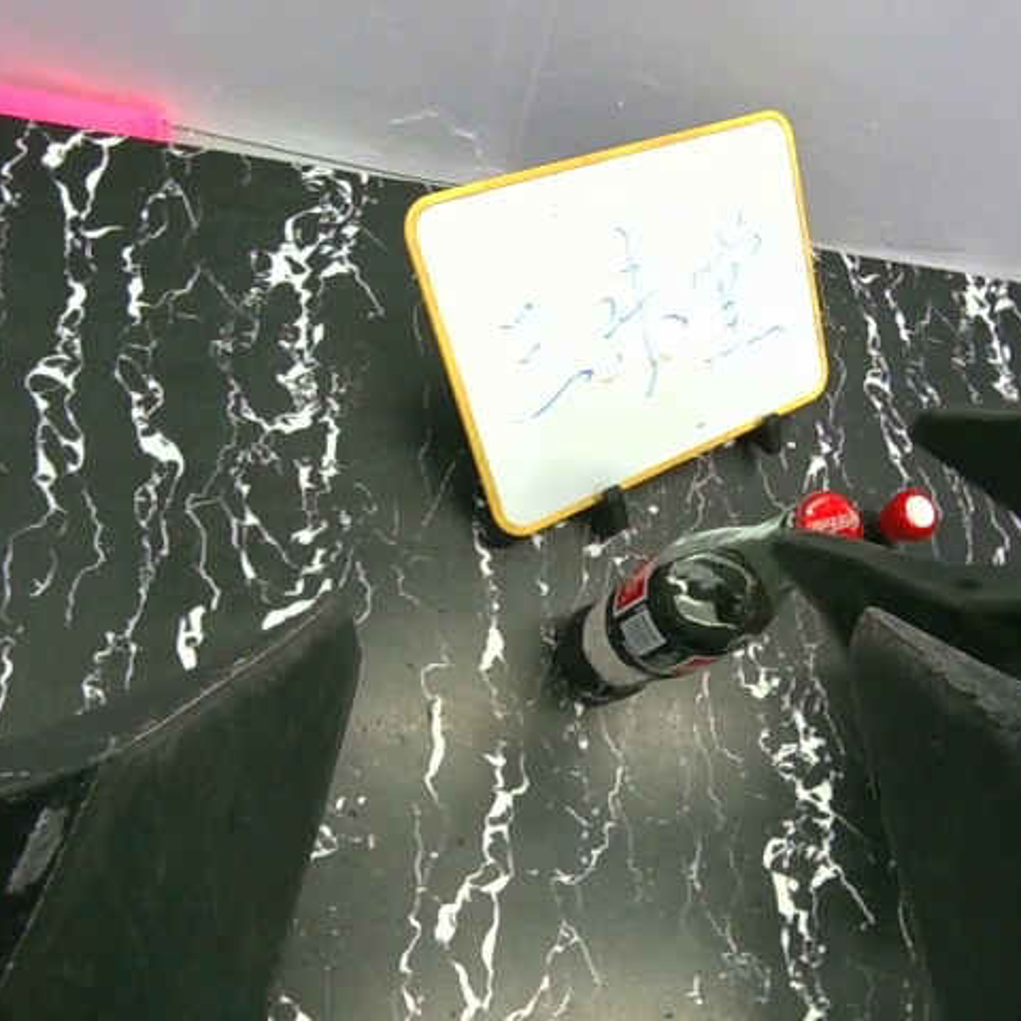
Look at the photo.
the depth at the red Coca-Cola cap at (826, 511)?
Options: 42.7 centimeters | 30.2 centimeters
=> 30.2 centimeters
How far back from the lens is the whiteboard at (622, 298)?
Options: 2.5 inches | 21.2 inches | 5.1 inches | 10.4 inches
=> 21.2 inches
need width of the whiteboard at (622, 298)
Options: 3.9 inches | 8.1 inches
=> 8.1 inches
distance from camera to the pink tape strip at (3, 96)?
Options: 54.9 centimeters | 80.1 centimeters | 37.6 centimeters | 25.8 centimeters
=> 54.9 centimeters
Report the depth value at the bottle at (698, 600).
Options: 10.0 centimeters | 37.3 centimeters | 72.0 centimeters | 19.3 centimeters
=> 37.3 centimeters
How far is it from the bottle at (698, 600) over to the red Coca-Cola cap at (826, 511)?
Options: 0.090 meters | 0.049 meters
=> 0.090 meters
